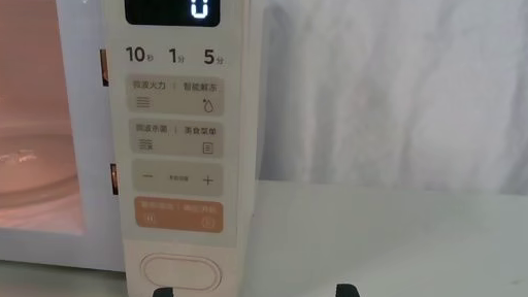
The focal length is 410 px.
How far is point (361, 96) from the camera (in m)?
0.565
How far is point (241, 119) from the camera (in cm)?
24.1
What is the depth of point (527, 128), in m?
0.552
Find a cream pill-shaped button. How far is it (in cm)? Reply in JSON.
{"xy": [166, 269], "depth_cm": 28.7}
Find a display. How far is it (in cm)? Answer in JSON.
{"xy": [155, 1], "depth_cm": 22.0}
